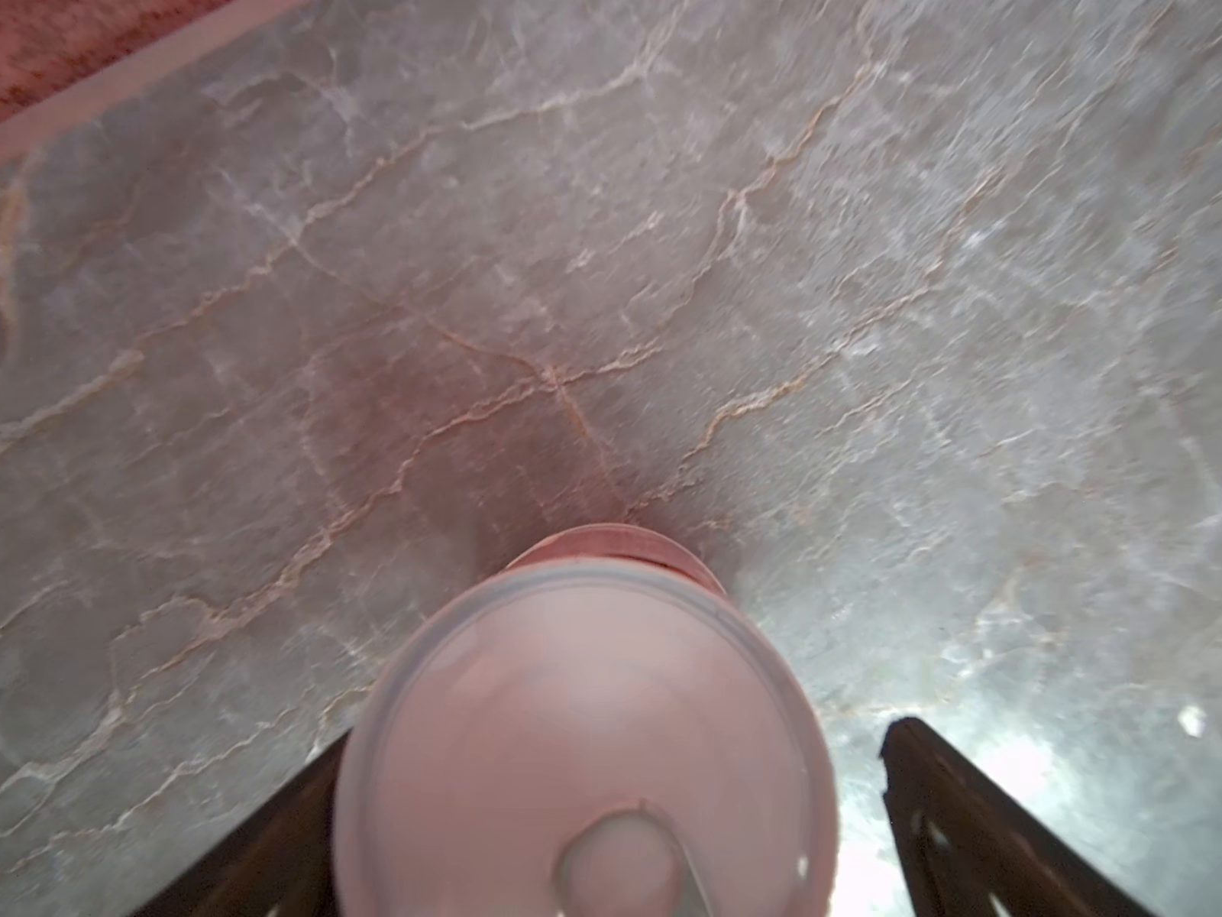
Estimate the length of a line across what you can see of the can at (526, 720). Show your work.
Physical size ≈ 6.9 cm
Endpoints: (360, 720), (816, 720)
Size in the image = 816 - 360 = 456 px
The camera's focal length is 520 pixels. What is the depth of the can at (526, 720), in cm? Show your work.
Distance = focal length × physical size / size in the image = 520 × 6.9 / 456 = 7.9 cm
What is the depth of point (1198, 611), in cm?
13.9
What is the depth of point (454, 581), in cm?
13.9
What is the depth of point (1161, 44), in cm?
14.5
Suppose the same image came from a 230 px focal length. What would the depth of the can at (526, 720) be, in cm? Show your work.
Distance = focal length × physical size / size in the image = 230 × 6.9 / 456 = 3.5 cm
